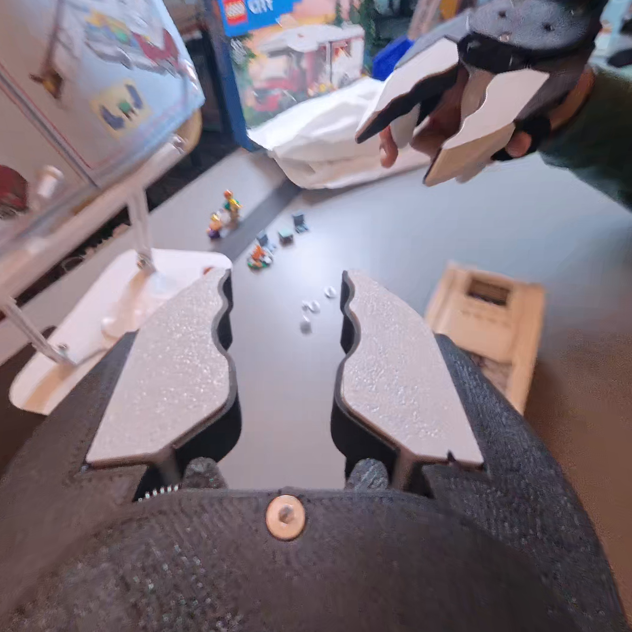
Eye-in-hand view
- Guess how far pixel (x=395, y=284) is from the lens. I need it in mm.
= 363
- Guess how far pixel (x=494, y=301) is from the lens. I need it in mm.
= 246
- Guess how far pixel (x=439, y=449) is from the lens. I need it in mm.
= 68
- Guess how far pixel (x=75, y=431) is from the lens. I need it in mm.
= 63
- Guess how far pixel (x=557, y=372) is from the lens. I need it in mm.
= 294
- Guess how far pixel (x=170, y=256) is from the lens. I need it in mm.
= 408
